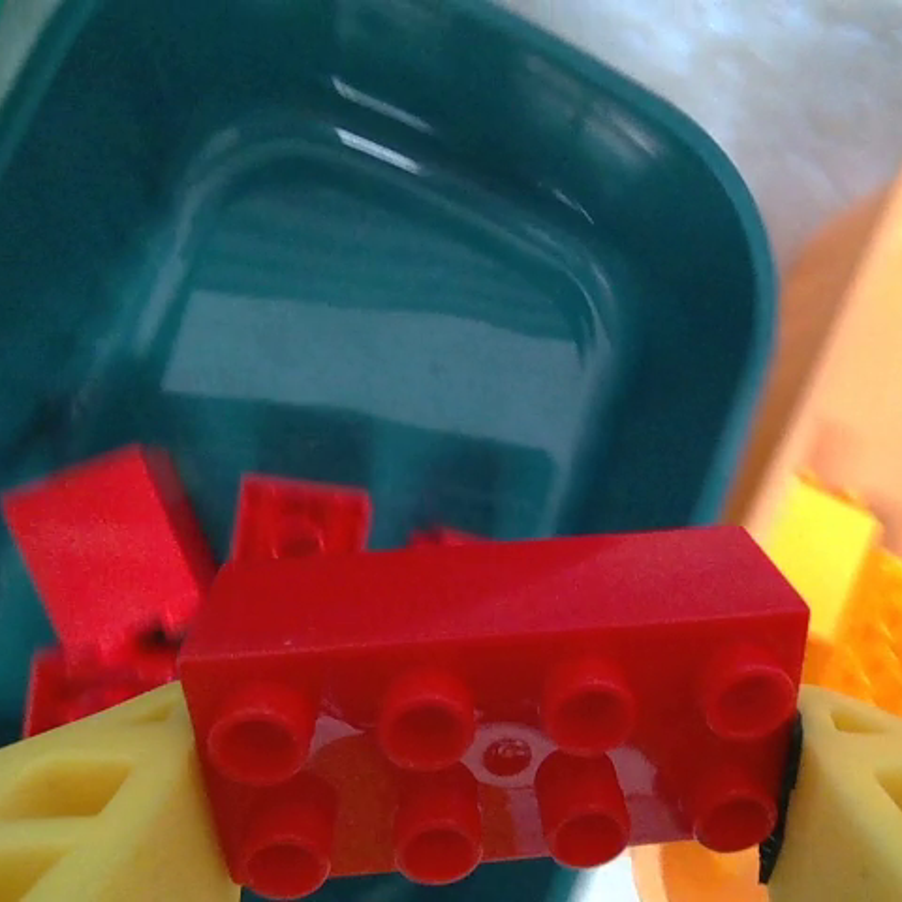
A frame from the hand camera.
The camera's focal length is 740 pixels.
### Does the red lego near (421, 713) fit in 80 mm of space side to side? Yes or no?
yes

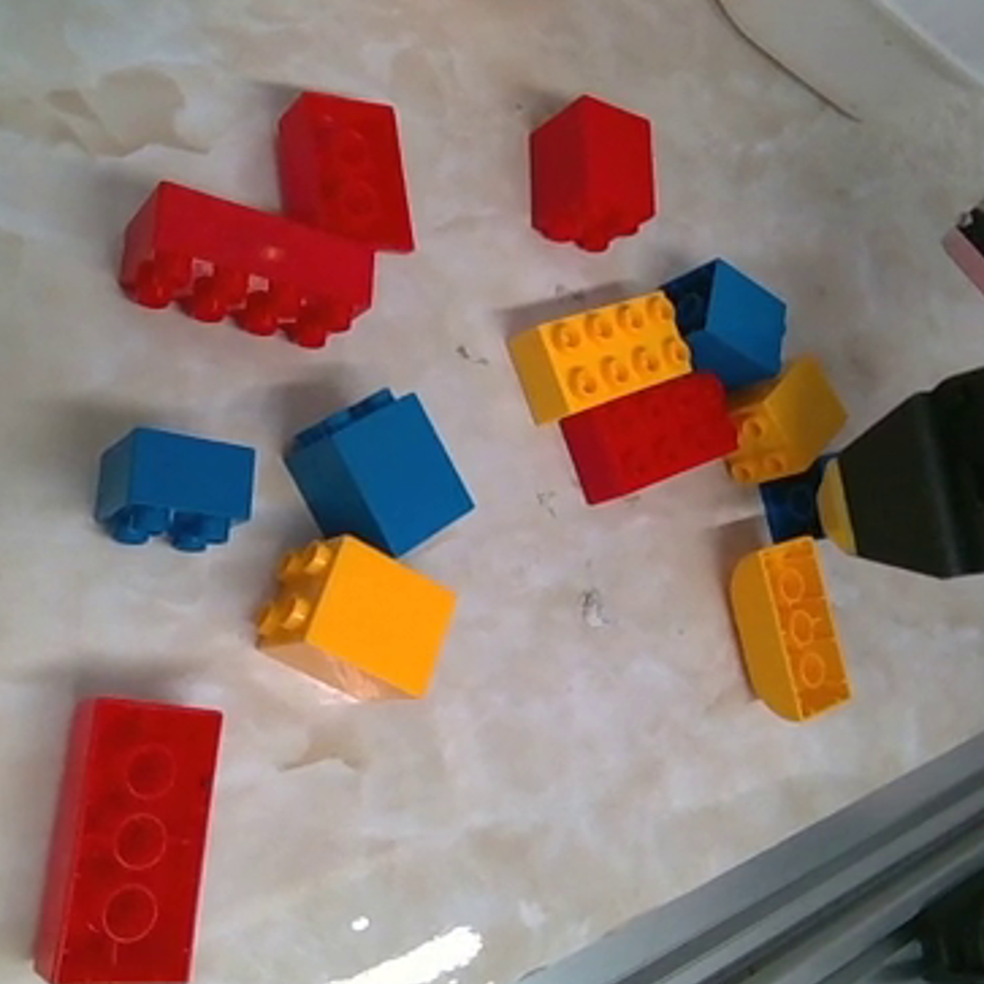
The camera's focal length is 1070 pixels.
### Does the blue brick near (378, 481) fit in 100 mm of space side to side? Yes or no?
yes

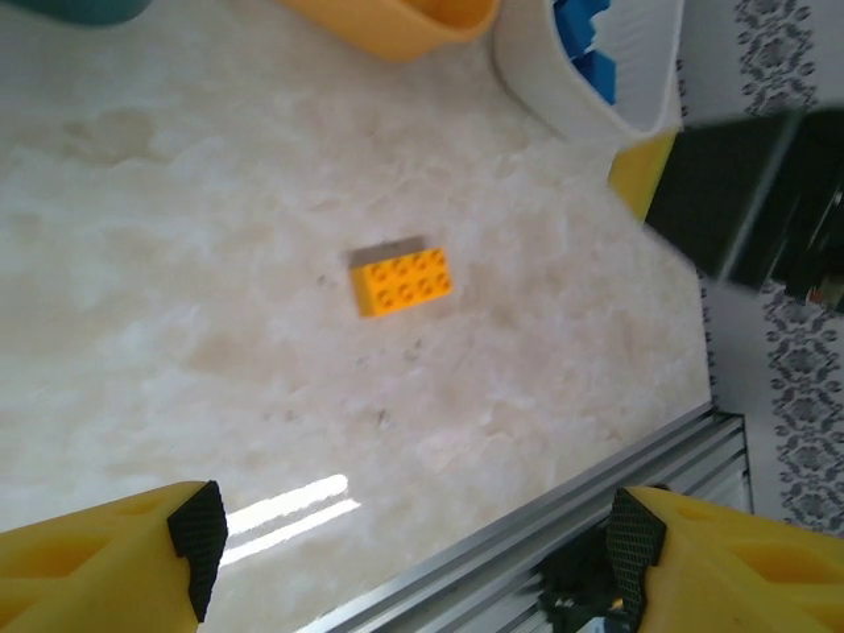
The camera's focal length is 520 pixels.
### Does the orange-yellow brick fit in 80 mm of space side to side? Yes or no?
yes

